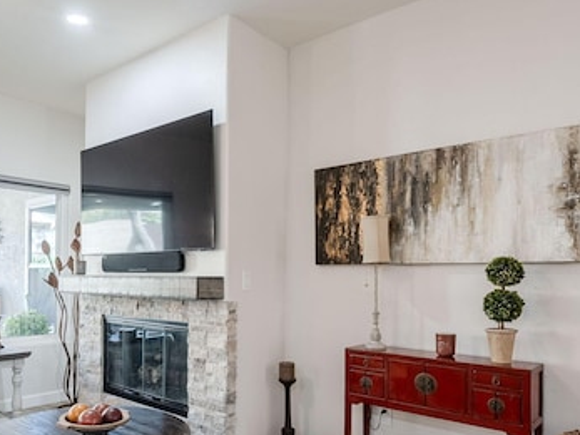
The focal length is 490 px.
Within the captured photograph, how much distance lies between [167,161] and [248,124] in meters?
0.58

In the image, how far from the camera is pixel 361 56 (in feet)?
10.9

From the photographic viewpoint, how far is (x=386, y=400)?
2.62 m

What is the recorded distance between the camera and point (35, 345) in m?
4.18

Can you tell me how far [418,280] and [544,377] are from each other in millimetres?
763

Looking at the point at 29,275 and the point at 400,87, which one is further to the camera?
the point at 29,275

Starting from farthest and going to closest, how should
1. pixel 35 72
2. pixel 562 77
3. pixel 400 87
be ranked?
1. pixel 35 72
2. pixel 400 87
3. pixel 562 77

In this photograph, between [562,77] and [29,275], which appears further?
[29,275]

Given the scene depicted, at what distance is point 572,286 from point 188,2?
101 inches

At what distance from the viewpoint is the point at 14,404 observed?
136 inches

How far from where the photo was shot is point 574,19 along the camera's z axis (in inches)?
105

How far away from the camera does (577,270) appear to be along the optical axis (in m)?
2.52

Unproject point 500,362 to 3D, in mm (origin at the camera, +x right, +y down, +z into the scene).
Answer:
(962, 684, 2401)

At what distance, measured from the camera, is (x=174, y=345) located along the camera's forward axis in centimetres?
325

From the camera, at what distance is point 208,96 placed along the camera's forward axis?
3.20 meters

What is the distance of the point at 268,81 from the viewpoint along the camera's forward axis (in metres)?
3.44

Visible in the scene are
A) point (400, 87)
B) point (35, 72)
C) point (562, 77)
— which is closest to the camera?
point (562, 77)

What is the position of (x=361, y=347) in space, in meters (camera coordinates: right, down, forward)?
(0.40, 0.75, 2.86)

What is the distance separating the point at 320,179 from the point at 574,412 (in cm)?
185

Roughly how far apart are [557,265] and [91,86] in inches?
140

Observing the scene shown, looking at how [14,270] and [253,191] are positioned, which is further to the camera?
[14,270]

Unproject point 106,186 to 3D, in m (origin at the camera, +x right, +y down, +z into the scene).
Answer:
(-1.41, -0.24, 3.61)

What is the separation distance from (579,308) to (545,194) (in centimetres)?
56
